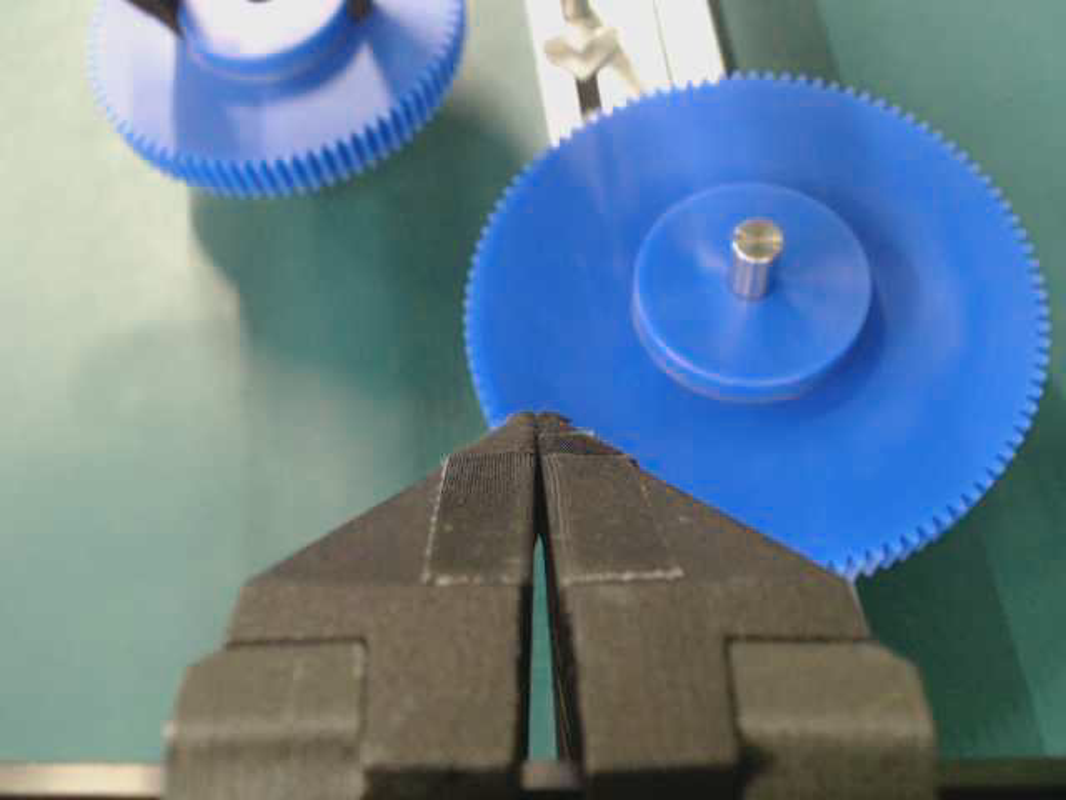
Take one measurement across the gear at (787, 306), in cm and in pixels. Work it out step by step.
Actual span ≈ 14.3 cm
Endpoints: (512, 187), (1033, 412)
Span in pixels = √((1033 − 512)² + (412 − 187)²) = 568 px
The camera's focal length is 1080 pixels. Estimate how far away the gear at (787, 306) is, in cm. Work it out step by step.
Depth = focal length × actual span ÷ span in pixels = 1080 × 14.3 ÷ 568 = 27.2 cm
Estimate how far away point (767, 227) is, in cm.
25.2
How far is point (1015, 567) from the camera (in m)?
0.282
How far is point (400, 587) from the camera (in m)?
0.094
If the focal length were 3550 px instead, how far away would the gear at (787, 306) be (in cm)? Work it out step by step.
Depth = focal length × actual span ÷ span in pixels = 3550 × 14.3 ÷ 568 = 89.4 cm
